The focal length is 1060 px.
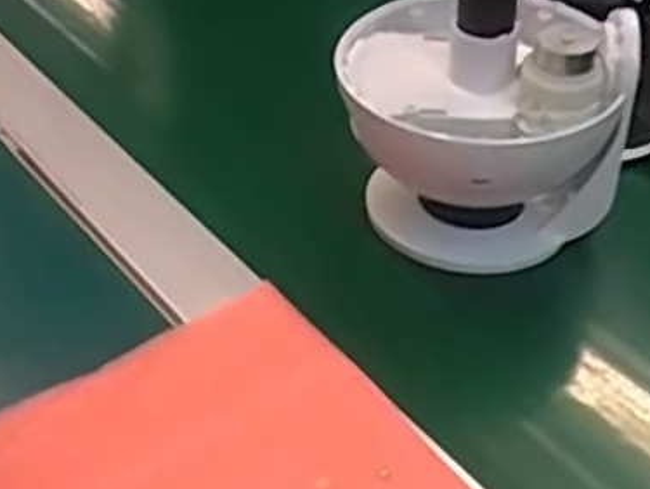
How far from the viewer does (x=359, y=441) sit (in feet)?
1.173

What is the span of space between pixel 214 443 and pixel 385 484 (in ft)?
0.194

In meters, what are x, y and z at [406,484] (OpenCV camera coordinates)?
(0.026, 0.078, 0.345)

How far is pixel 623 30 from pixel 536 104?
0.046 meters

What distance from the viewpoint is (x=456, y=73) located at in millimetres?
434

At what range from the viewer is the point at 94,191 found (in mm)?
865

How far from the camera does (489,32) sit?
414 millimetres

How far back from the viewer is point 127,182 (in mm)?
880

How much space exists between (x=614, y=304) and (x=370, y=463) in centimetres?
30.3

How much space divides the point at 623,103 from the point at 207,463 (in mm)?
213

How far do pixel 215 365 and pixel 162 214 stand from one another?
0.537 meters

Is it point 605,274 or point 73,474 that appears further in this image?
point 605,274

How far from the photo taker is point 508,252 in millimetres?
463

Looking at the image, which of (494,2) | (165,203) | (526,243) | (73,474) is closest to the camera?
(73,474)

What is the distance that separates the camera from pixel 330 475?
1.141 feet

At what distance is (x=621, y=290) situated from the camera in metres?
0.611

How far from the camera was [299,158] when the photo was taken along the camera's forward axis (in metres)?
1.521

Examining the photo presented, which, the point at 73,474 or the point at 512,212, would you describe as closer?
the point at 73,474

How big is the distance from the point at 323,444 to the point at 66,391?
0.093m

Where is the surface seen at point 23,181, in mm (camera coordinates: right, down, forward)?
(-146, -31, 514)

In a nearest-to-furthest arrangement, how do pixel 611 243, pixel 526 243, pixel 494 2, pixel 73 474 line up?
pixel 73 474, pixel 494 2, pixel 526 243, pixel 611 243

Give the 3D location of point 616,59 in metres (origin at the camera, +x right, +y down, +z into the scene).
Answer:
(0.114, -0.072, 0.414)

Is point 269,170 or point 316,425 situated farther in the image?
point 269,170
